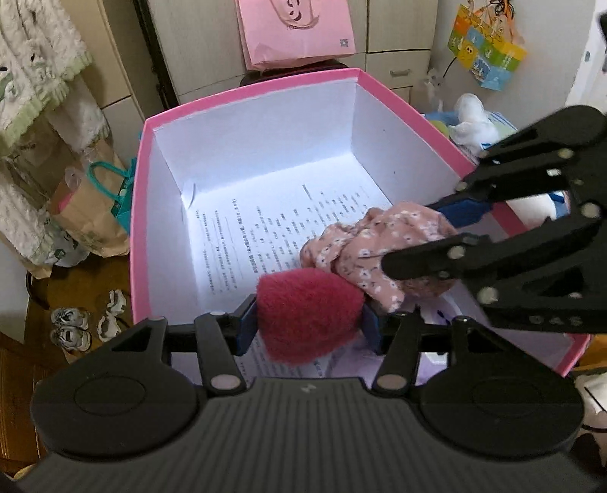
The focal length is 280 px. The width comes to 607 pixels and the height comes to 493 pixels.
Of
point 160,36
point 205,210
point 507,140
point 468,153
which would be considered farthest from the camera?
point 160,36

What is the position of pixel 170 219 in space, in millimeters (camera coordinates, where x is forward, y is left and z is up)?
(206, 108, 11)

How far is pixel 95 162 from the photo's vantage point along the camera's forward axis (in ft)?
2.301

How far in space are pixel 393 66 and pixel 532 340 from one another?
1152mm

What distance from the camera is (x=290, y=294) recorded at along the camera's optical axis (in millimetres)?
122

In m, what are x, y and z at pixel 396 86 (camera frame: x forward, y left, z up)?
(1.061, -0.387, 0.634)

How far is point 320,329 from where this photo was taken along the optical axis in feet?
0.396

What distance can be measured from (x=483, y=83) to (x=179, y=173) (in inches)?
35.66

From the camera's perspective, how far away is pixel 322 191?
28.3cm

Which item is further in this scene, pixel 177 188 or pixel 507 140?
pixel 177 188

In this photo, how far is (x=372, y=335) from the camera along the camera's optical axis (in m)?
0.110

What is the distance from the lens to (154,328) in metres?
0.082

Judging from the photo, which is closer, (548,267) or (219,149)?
(548,267)

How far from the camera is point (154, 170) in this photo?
0.197m

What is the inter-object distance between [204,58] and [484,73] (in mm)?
868

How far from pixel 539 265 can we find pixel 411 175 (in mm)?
160

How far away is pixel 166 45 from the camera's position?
0.621m

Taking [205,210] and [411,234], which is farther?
[205,210]

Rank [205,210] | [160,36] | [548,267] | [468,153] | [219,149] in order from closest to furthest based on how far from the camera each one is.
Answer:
[548,267] → [219,149] → [205,210] → [468,153] → [160,36]

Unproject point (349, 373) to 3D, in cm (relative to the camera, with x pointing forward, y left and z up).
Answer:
(17.9, -2.9, -9.7)

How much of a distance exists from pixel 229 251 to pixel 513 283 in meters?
0.219

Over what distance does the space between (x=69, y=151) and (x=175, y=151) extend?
0.919 m

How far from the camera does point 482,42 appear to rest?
1.960 feet
